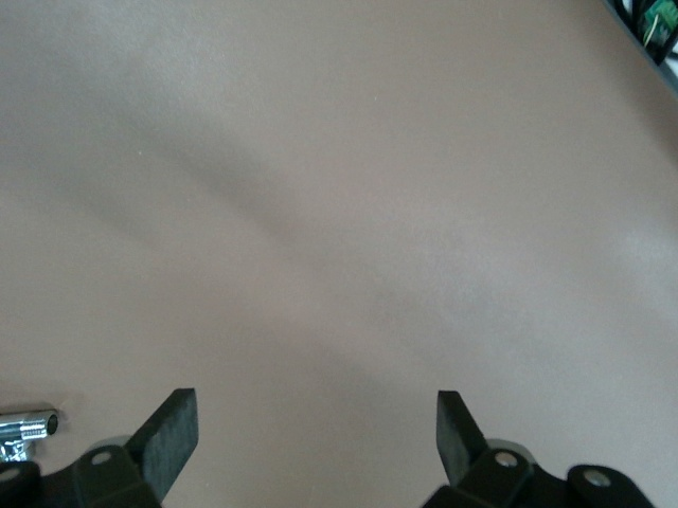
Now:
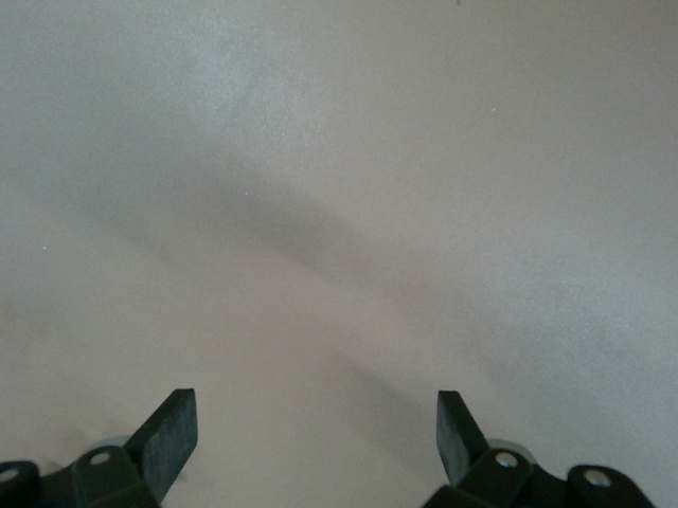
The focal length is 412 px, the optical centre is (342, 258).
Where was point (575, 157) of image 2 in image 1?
[439, 148]
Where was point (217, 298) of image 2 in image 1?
[107, 255]
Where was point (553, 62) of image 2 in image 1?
[426, 64]
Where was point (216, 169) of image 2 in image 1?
[108, 126]
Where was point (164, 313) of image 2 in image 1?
[48, 268]
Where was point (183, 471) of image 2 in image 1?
[68, 423]
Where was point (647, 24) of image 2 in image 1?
[498, 45]
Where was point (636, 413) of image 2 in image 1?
[471, 360]
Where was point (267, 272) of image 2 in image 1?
[159, 231]
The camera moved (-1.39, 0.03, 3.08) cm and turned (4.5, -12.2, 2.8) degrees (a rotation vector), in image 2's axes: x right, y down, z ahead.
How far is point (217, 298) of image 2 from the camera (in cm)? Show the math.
Same point in image 1: (107, 255)
Lens distortion: small
Corrected for the turn = (107, 255) rotated by (-4.5, 12.2, -2.8) degrees = (212, 295)
Shift in x = 212 − 217 = -5 px, too small to triangulate
Estimated depth ≈ 28.0 cm
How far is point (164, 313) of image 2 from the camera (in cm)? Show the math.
Same point in image 1: (48, 268)
Lens distortion: small
Corrected for the turn = (48, 268) rotated by (-4.5, 12.2, -2.8) degrees = (165, 308)
Shift in y = 308 − 313 = -5 px, too small to triangulate
Estimated depth ≈ 28.6 cm
